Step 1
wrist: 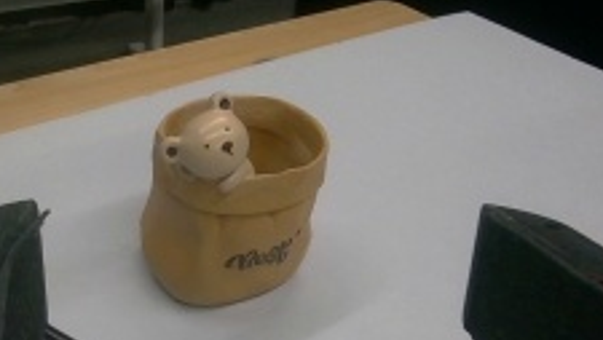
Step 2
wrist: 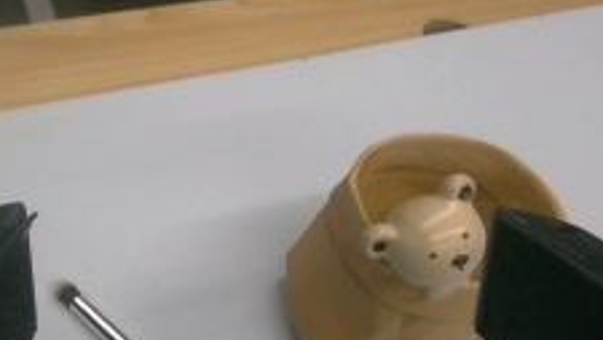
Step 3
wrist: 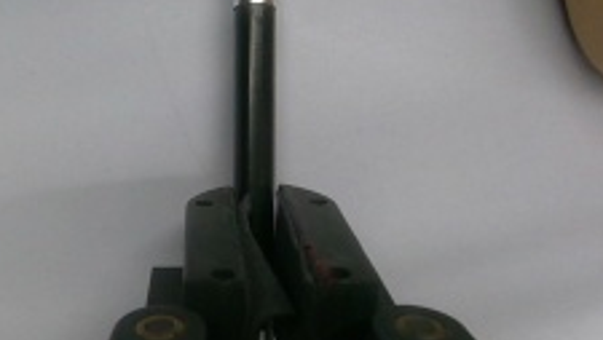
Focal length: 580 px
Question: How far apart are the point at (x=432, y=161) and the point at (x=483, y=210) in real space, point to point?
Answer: The 3D distance between the point at (x=432, y=161) and the point at (x=483, y=210) comes to 14 millimeters.

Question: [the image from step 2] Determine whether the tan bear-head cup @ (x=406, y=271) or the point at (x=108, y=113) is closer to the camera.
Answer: Of the tan bear-head cup @ (x=406, y=271) and the point at (x=108, y=113), the one in front from the camera's view is the tan bear-head cup @ (x=406, y=271).

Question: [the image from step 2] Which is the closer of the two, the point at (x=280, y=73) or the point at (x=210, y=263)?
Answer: Of the point at (x=280, y=73) and the point at (x=210, y=263), the lower depth value goes to the point at (x=210, y=263).

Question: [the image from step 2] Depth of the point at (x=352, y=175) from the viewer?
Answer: Seen from the camera, the point at (x=352, y=175) lies at a depth of 205 millimeters.

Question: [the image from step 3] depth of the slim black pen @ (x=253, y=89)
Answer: The range from the camera to the slim black pen @ (x=253, y=89) is 109 millimeters.

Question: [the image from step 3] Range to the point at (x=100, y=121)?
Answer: Looking through the camera, the point at (x=100, y=121) is about 106 millimeters away.

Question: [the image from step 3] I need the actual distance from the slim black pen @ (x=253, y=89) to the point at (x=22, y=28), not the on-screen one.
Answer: The distance separating the slim black pen @ (x=253, y=89) and the point at (x=22, y=28) is roughly 45 millimeters.

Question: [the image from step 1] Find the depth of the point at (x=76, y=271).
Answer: The z-distance from the camera to the point at (x=76, y=271) is 274 millimeters.

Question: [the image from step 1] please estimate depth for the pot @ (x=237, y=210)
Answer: Measured from the camera, the pot @ (x=237, y=210) is 240 millimeters away.

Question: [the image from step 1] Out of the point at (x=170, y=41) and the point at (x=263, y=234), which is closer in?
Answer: Depth-wise, of the point at (x=170, y=41) and the point at (x=263, y=234), the nearer is the point at (x=263, y=234).

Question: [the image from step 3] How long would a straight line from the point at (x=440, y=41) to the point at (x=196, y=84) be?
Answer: Measured in 3D, the distance from the point at (x=440, y=41) to the point at (x=196, y=84) is 49 millimeters.

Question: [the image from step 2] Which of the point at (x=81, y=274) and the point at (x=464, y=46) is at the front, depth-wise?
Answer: Between the point at (x=81, y=274) and the point at (x=464, y=46), the one closer to the camera is the point at (x=81, y=274).

